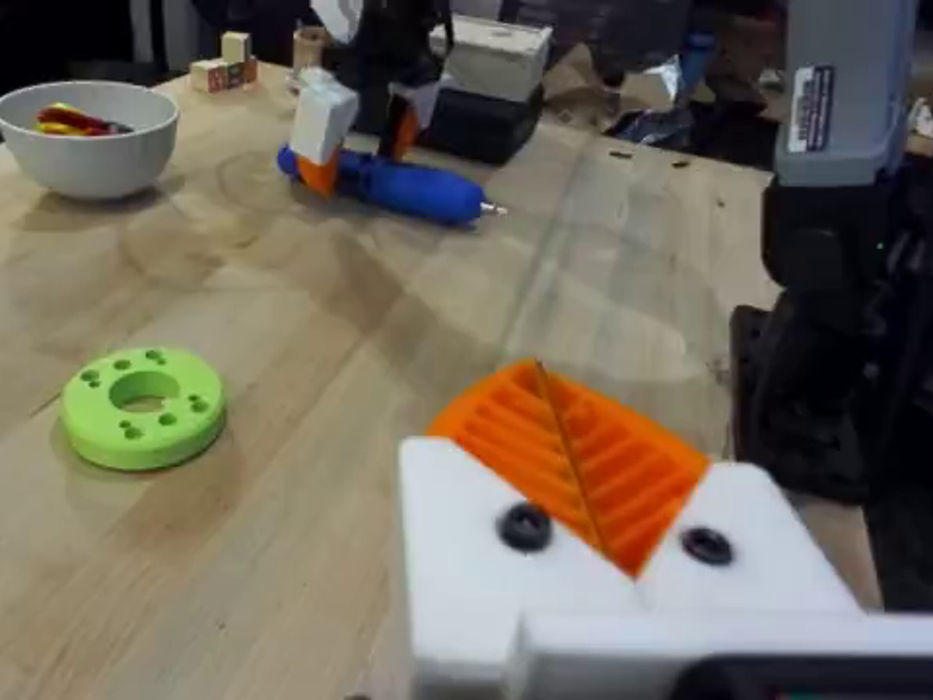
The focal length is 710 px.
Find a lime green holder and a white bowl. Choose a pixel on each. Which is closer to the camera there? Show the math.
Lime green holder: at (144, 397), depth ~ 41.7 cm
White bowl: at (88, 166), depth ~ 57.0 cm
Depths: 41.7 < 57.0
Answer: lime green holder
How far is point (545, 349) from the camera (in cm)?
50.5
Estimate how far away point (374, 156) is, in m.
0.659
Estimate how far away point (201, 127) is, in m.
0.806
